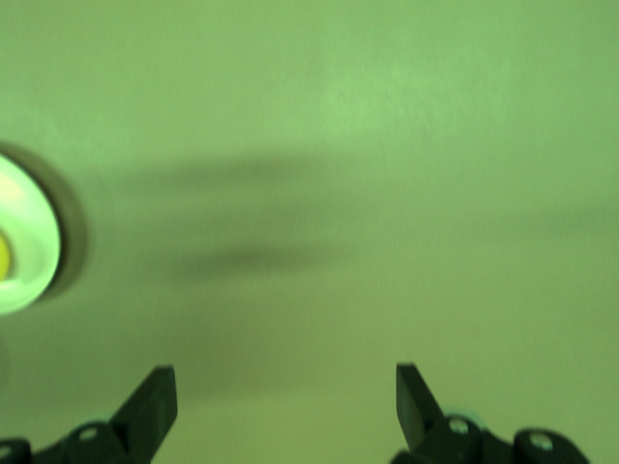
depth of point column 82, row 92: 39.5 cm
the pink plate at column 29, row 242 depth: 43.2 cm
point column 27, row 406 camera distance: 49.8 cm
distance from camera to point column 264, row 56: 38.2 cm
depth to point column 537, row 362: 46.7 cm
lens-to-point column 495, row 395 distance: 47.9 cm
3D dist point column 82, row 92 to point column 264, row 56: 19.9 cm
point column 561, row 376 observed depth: 47.1 cm
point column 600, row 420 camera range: 48.6 cm
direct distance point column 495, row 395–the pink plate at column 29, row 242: 60.3 cm
